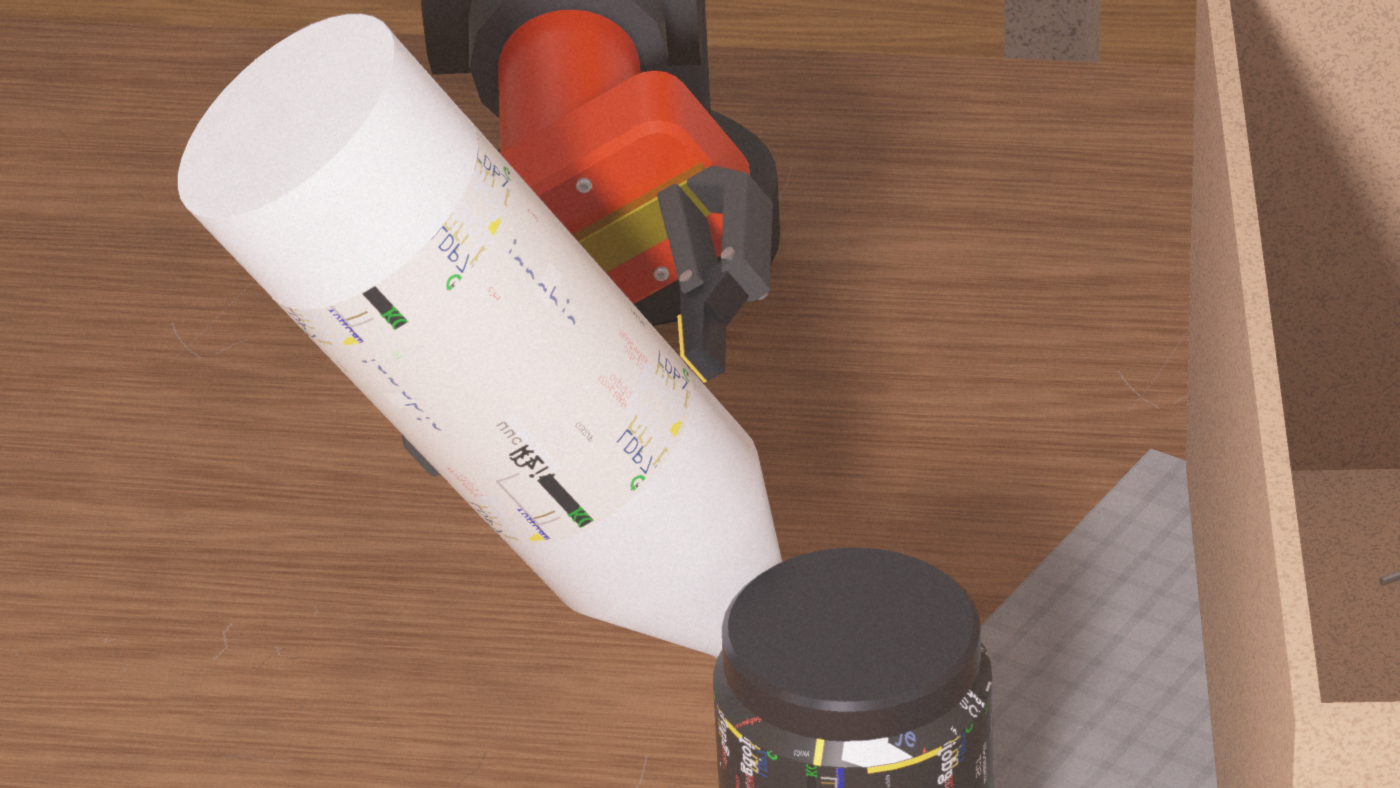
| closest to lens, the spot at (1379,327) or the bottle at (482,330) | the bottle at (482,330) |
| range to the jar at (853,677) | 1.3 m |
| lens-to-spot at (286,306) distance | 1.3 m |
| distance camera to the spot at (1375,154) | 1.5 m |
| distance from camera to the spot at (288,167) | 1.2 m |
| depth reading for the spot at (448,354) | 1.3 m |
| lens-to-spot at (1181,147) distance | 1.8 m |
